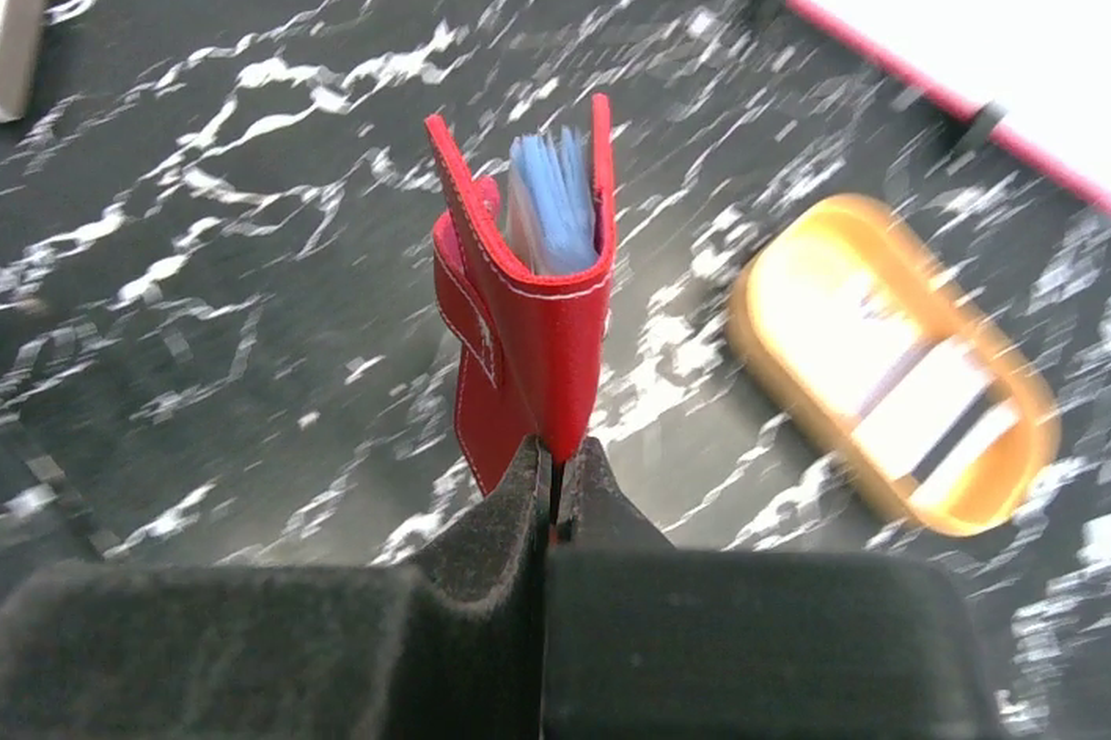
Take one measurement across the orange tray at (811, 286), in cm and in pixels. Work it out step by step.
Physical size ≈ 19.1 cm
Opposite edges: (775, 239), (1014, 507)
Size in the image = √((1014 - 775)² + (507 - 239)²) = 359 px
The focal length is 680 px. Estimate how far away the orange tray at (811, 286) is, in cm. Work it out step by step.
Depth = focal length × physical size / size in the image = 680 × 19.1 / 359 = 36.2 cm
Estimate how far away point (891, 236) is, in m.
0.37
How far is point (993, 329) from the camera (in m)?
0.43
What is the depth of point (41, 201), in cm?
30.9
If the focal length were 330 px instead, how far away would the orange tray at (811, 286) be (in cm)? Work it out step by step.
Depth = focal length × physical size / size in the image = 330 × 19.1 / 359 = 17.6 cm
